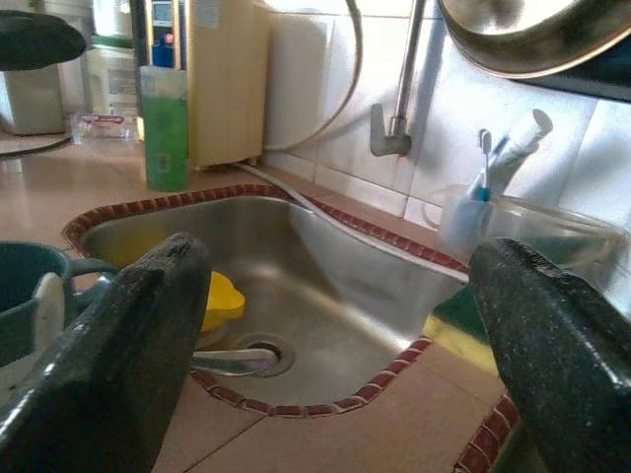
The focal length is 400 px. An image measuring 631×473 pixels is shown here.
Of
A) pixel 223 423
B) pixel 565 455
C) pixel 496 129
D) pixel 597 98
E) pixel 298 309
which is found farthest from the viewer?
pixel 298 309

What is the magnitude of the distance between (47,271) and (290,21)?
0.60 m

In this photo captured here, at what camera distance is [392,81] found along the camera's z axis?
565 millimetres

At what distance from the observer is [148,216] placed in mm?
537

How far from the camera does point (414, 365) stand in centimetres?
30.4

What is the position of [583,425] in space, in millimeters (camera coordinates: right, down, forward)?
(41, 30, 61)

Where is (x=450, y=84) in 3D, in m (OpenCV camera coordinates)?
(0.176, -0.191, 0.512)

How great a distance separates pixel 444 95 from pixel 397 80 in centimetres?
7.5

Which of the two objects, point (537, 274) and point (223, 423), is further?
point (223, 423)

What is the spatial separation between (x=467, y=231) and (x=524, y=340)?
0.42 m

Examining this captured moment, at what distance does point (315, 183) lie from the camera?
0.71m

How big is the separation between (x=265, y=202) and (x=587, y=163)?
435 millimetres

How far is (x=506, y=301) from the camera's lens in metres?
0.08

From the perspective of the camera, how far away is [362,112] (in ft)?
2.01

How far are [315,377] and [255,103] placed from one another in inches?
18.39

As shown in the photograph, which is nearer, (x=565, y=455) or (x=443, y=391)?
(x=565, y=455)

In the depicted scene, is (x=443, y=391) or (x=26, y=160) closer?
(x=443, y=391)

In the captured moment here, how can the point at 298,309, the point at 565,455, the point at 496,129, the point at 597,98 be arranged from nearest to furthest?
the point at 565,455 < the point at 597,98 < the point at 496,129 < the point at 298,309

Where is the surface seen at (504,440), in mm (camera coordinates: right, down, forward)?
(125, 137, 258)

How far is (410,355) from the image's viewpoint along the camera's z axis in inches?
12.43

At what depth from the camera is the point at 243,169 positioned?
72.3 centimetres

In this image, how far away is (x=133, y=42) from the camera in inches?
28.55

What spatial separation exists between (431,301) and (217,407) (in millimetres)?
309
